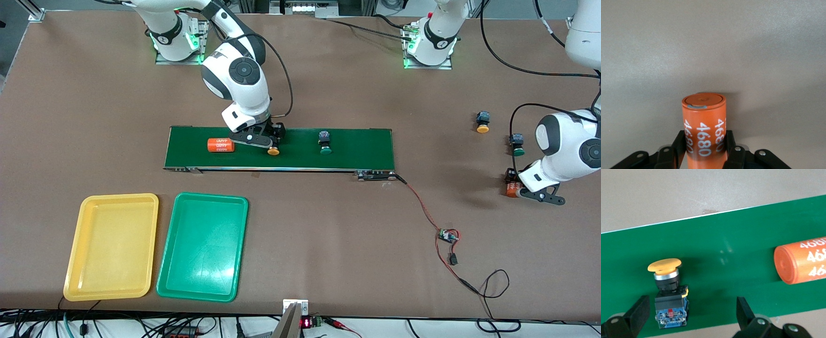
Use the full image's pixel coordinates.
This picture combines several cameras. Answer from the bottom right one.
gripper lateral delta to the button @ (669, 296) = 27 mm left
